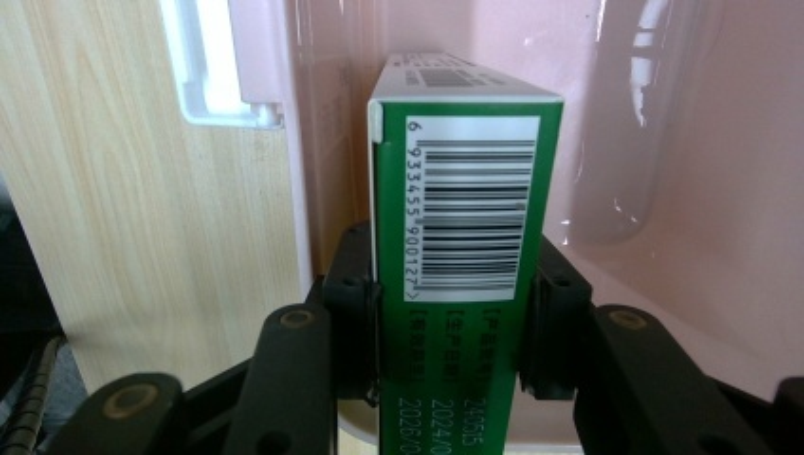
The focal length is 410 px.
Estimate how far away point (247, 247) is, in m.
0.238
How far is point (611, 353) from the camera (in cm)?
6.2
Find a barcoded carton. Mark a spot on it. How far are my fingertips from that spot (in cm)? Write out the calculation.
Where the fingertips would meet: at (433, 251), depth ≈ 11.2 cm
Barcoded carton: at (461, 122), depth ≈ 6.4 cm
Ahead = object depth − fingertip depth = 6.4 − 11.2 = -4.8 cm
Right of the fingertips ≈ 0.1 cm
Down from the fingertips ≈ -2.3 cm
Distance = √(ahead² + right² + down²) = √((-4.8)² + 0.1² + (-2.3)²) = 5.3 cm
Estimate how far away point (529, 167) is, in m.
0.068
